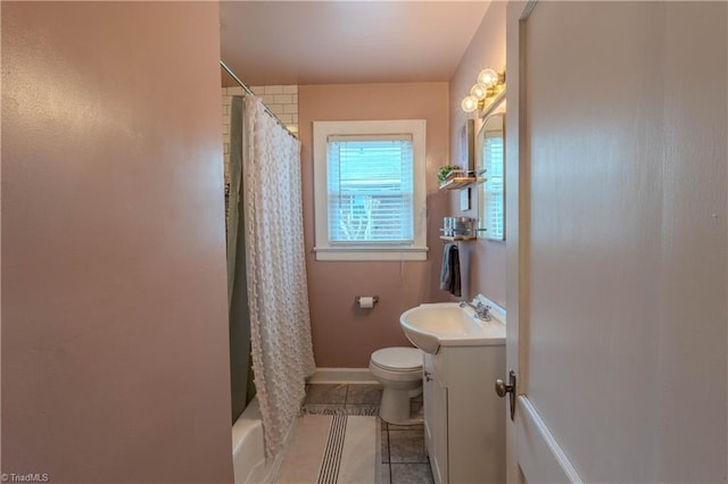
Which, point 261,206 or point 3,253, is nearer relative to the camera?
point 3,253

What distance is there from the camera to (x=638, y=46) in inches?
18.8

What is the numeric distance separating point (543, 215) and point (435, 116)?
2.29 metres

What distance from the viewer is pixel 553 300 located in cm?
74

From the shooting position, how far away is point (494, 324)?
1.71 meters

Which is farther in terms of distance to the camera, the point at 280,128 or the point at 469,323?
the point at 280,128

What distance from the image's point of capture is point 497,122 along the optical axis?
1.72m

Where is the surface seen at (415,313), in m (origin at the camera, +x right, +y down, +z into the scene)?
(0.30, 0.41, 2.03)

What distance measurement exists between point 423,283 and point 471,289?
634 millimetres

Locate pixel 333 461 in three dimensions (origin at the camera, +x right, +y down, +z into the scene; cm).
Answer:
(-17, 127, 202)

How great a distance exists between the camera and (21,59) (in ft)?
1.76

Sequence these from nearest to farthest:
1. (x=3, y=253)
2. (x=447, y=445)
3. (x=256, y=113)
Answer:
(x=3, y=253), (x=447, y=445), (x=256, y=113)

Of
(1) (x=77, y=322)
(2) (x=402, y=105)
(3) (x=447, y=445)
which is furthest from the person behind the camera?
(2) (x=402, y=105)

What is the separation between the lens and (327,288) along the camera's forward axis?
9.74ft

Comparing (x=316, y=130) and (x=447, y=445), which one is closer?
(x=447, y=445)

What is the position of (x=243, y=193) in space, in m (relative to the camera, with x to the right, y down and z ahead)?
(-0.64, -0.26, 1.88)

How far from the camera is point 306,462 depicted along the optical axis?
6.64 feet

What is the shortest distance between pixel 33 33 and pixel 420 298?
8.84 ft

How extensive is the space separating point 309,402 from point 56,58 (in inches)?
103

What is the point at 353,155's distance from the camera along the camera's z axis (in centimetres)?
290

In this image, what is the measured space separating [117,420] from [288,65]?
2453mm

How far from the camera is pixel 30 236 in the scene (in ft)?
1.78

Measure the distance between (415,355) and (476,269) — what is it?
749 millimetres
